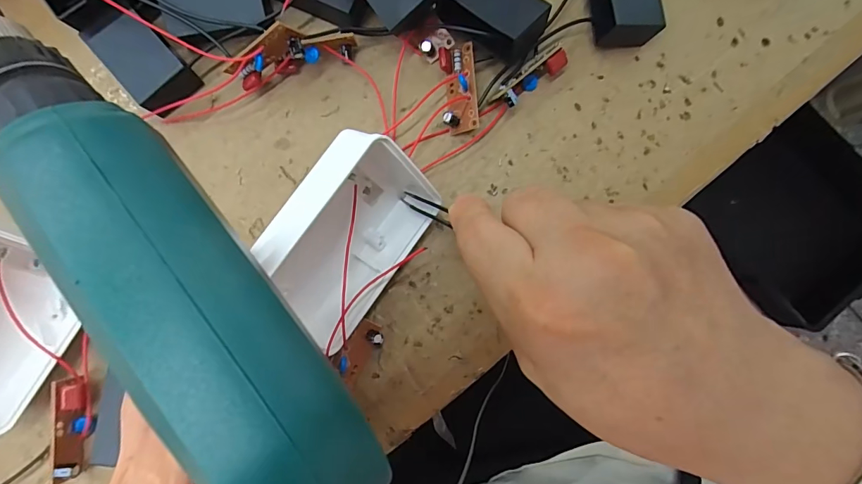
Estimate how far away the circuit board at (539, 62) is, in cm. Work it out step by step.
Edges: (489, 104), (561, 46)
Real span ≈ 4.6 cm
Span in the image = √((561 - 489)² + (104 - 46)²) = 92 px
Focal length ≈ 430 px
Distance = focal length × real span / span in the image = 430 × 4.6 / 92 = 21.5 cm
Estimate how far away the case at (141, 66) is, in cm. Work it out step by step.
Edges: (99, 19), (179, 99)
Real span ≈ 5.7 cm
Span in the image = √((179 - 99)² + (99 - 19)²) = 113 px
Distance = focal length × real span / span in the image = 430 × 5.7 / 113 = 21.7 cm
